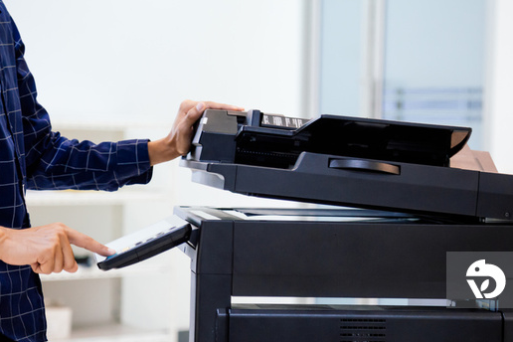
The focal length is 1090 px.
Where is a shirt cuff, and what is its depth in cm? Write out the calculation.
Position in the image: (133, 162)
Edge pixels: (131, 140), (135, 183)
Span in pixels = √((135 − 131)² + (183 − 140)²) = 43 px
Physical span ≈ 6.7 cm
Depth = focal length × physical span ÷ span in pixels = 1090 × 6.7 ÷ 43 = 169.8 cm
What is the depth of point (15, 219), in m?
1.480
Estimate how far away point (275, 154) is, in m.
1.469
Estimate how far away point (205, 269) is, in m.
1.369
